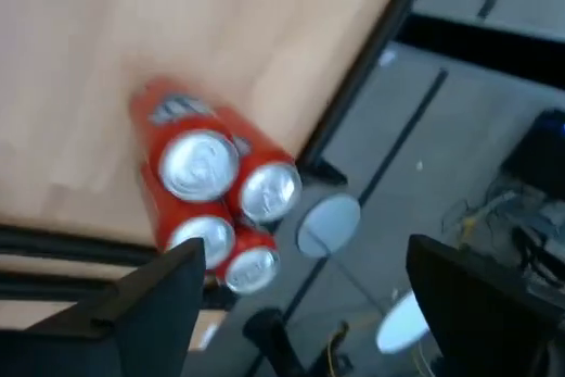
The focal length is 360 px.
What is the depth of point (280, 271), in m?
2.121
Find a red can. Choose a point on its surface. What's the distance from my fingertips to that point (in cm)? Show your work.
Where the fingertips would meet: pixel (305, 256), depth: about 10.9 cm
Red can: pixel (188, 147), depth: about 25.0 cm
Forward = object depth - fingertip depth = 25.0 - 10.9 = 14.1 cm
Right of the fingertips: about -6.9 cm
Down from the fingertips: about -5.3 cm
Straight-line distance = sqrt(forward^2 + right^2 + down^2) = sqrt(14.1^2 + (-6.9)^2 + (-5.3)^2) = 16.6 cm
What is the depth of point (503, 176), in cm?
280.5
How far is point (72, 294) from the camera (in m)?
0.410
